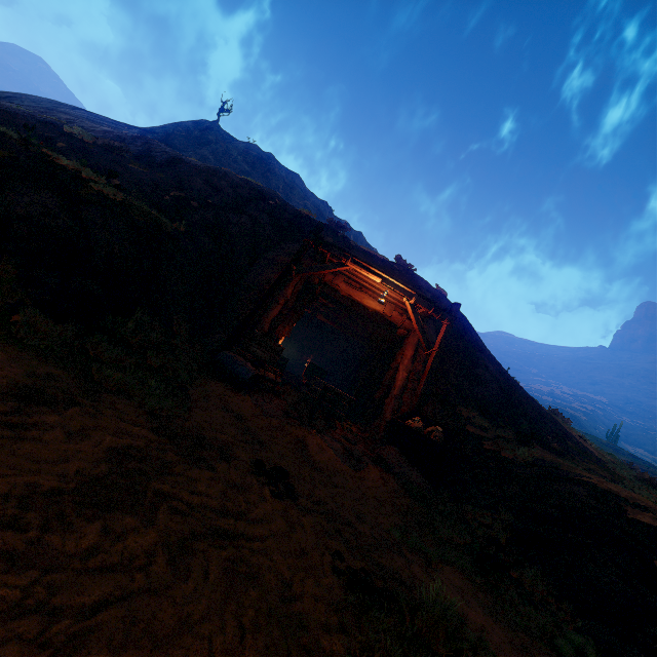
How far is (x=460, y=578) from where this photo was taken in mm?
4203

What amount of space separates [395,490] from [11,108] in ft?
57.3

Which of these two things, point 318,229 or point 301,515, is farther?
point 318,229

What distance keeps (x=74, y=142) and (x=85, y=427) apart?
13240 mm

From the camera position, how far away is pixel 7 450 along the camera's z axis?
80.3 inches

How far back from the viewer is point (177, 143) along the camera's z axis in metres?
34.5

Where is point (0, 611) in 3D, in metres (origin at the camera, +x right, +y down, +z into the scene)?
(-1.23, 1.06, 1.24)

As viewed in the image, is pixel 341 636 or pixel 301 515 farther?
pixel 301 515

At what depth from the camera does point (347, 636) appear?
2.07 metres

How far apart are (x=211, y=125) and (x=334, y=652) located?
152 ft

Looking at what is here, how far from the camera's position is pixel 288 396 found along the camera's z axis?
303 inches

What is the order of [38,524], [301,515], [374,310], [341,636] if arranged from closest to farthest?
[38,524]
[341,636]
[301,515]
[374,310]

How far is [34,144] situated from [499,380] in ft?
51.0

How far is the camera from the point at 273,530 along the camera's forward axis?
2.84 m

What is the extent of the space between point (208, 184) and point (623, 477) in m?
18.9

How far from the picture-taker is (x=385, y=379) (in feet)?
39.1

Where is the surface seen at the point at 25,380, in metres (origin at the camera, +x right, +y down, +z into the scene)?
(-2.71, 0.46, 2.94)

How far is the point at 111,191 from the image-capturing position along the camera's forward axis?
725 cm

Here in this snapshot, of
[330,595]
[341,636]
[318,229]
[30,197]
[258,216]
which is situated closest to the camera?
[341,636]

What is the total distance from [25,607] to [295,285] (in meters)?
11.0

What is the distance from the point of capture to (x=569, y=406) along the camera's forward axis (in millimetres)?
79438

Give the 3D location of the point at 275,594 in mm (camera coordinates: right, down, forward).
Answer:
(-338, 1703, 2100)
